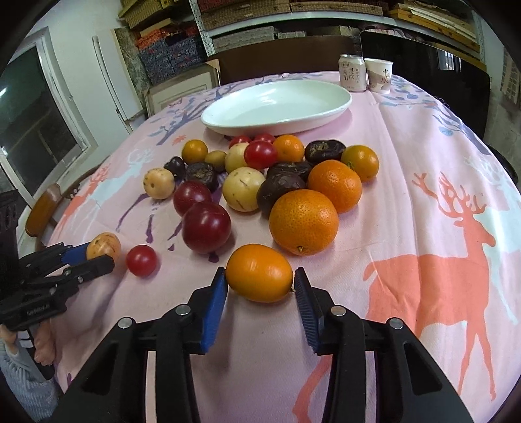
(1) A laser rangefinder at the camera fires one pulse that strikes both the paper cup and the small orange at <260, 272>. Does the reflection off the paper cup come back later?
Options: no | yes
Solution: yes
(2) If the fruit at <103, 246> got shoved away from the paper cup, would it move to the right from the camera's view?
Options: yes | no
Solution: no
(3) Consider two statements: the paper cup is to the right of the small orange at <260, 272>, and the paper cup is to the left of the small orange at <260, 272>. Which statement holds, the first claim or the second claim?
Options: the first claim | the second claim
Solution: the first claim
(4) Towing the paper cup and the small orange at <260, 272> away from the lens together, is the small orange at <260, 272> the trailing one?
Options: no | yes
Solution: yes
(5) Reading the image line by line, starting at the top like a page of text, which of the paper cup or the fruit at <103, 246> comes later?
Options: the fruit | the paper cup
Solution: the fruit
